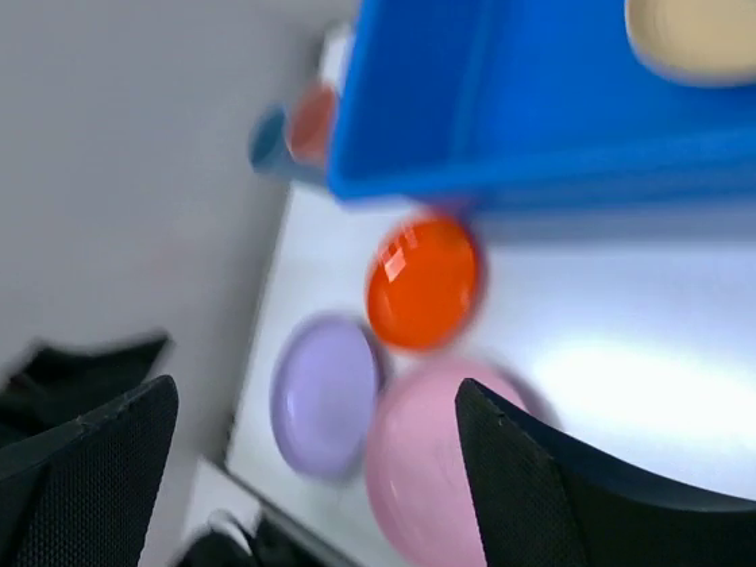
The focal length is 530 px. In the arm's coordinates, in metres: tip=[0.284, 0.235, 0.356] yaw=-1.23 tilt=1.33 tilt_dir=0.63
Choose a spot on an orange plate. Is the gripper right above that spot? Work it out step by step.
Orange plate: at (424, 277)
Spot straight below the gripper: (705, 453)
Error right in the picture: about -0.223 m
Error up in the picture: about 0.196 m
Picture right, in the arm's axes = (cos(yaw), sin(yaw)) = (cos(-1.23), sin(-1.23)) = (0.334, -0.942)
Picture up, in the arm's axes = (-sin(yaw), cos(yaw)) = (0.942, 0.334)
Move = error right * picture right + error up * picture up = -0.223 * (0.334, -0.942) + 0.196 * (0.942, 0.334) = (0.110, 0.276) m
Goal = tip + move = (0.284, 0.235) + (0.110, 0.276) = (0.394, 0.511) m
Length of the move = sqrt(0.110^2 + 0.276^2) = 0.297 m
Lined up (within 0.02 m)? 0.297 >= 0.02, so no
